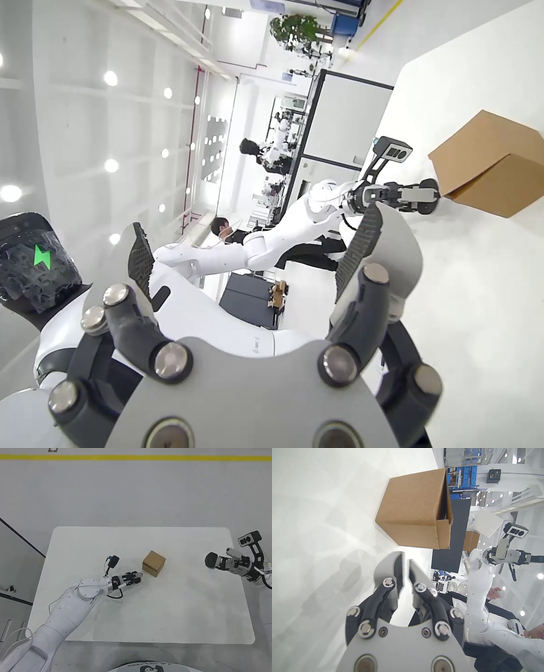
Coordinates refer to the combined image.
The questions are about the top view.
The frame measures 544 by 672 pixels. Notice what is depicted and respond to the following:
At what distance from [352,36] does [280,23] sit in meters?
1.71

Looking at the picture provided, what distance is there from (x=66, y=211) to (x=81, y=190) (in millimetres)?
430

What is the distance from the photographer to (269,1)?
408.5cm

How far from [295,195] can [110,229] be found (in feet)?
15.74

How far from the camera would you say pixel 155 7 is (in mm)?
3662

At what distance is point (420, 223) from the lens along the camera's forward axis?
17.48 inches

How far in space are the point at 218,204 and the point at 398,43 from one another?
18.361 ft

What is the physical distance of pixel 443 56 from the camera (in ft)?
1.51

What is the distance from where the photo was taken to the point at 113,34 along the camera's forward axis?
3390mm

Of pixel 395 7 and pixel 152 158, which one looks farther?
pixel 152 158

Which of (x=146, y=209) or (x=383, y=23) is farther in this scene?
(x=146, y=209)

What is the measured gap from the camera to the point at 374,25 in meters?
3.18

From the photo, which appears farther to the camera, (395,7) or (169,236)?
(169,236)

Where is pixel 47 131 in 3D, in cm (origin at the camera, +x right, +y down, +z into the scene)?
(-340.1, -138.9, 292.7)

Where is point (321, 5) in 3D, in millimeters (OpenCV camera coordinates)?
(968, -4259, 3934)

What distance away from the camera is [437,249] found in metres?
0.38

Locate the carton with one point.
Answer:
[496, 160]

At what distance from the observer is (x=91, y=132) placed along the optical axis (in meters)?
3.55
